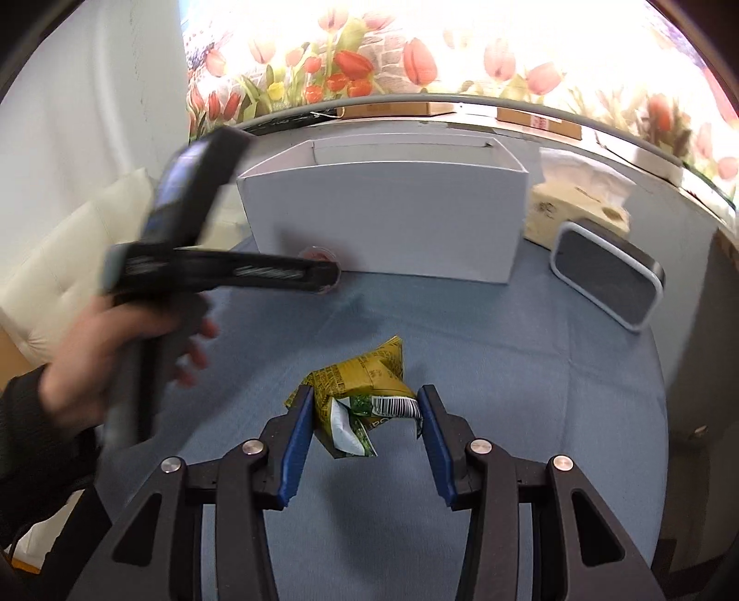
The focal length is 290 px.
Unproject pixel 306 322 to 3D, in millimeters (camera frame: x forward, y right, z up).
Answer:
(258, -53, -3)

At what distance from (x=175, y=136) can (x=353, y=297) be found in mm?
1176

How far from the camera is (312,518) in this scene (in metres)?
0.14

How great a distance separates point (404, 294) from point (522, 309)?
0.381 ft

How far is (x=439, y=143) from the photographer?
1.139ft

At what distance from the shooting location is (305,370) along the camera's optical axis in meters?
0.22

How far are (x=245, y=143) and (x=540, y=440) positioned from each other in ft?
0.88

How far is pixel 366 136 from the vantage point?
36.6 centimetres

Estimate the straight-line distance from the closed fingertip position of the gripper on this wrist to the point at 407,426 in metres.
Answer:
0.07

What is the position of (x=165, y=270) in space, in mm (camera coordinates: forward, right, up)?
(112, -97, 24)

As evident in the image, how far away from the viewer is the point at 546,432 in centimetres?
15.4

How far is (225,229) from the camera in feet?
2.76

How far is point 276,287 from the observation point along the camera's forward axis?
166 millimetres

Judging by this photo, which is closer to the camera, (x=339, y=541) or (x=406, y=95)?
(x=339, y=541)

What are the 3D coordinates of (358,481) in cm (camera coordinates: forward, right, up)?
(15.3, -0.3, -9.9)

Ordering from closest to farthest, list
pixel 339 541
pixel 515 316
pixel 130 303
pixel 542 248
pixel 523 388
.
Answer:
pixel 130 303
pixel 339 541
pixel 523 388
pixel 515 316
pixel 542 248

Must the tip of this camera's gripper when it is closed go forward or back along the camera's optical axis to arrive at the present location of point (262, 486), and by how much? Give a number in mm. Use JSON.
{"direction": "back", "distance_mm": 63}

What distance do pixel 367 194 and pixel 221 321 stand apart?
193mm

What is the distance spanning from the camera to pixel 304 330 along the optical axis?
251mm

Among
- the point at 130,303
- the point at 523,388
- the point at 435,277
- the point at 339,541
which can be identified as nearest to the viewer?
the point at 130,303

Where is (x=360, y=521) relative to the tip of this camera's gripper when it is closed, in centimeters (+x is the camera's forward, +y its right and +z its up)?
(0.5, -0.3, -8.0)

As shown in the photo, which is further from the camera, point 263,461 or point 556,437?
point 556,437

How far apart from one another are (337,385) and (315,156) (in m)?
0.42

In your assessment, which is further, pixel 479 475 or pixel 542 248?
pixel 542 248

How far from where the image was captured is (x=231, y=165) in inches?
5.33

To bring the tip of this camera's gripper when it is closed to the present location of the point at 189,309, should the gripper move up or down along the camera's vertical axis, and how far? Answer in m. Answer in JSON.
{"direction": "up", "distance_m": 0.042}

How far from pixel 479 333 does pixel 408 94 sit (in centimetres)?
45.2
